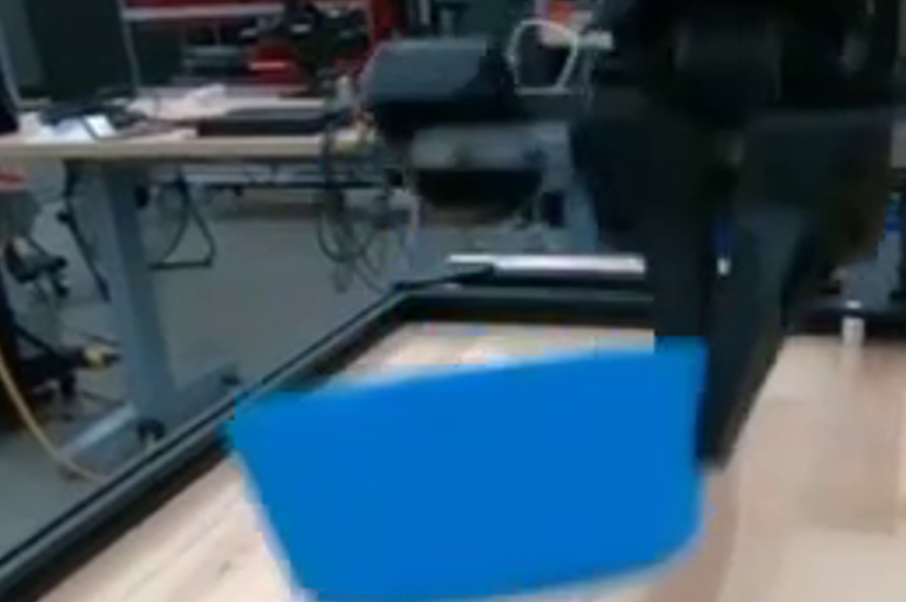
Am I right that the blue bowl at column 459, row 484 is wider than 30 mm? Format: JSON

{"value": true}

Depth estimate for the blue bowl at column 459, row 484, please. [millimeters] Format: JSON

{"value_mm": 209}

